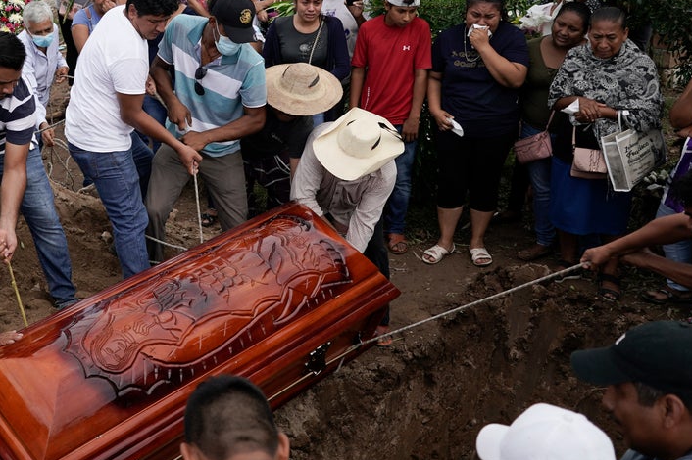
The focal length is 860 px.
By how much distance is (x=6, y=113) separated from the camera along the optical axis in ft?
11.9

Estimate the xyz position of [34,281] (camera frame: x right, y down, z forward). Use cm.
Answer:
(-168, 28, 453)

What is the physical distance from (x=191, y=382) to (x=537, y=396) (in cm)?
225

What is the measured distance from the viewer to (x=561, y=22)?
4956 mm

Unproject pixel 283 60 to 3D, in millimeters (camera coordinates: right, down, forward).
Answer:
(-366, -997, 5007)

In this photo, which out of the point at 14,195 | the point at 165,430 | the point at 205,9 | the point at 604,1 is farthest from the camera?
the point at 205,9

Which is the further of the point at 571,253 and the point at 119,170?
the point at 571,253

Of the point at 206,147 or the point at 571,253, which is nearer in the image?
the point at 206,147

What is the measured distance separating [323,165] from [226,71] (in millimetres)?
743

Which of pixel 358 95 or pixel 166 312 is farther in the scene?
pixel 358 95

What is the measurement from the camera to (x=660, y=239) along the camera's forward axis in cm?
388

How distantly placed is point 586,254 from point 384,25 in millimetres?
1990

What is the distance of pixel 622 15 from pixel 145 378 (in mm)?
3206

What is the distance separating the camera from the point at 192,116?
4.40 meters

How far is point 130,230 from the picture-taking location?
409 cm

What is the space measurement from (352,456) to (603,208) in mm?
2043

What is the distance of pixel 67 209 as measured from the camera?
5165 mm

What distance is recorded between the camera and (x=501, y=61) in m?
4.90

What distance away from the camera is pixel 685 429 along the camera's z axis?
2.32 m

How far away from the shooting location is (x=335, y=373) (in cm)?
425

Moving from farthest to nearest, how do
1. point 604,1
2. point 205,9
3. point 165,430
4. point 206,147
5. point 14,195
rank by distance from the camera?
point 205,9 → point 604,1 → point 206,147 → point 14,195 → point 165,430

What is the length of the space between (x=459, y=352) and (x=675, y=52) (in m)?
2.29

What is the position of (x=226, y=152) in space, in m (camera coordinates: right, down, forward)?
(-0.62, -0.41, 4.46)
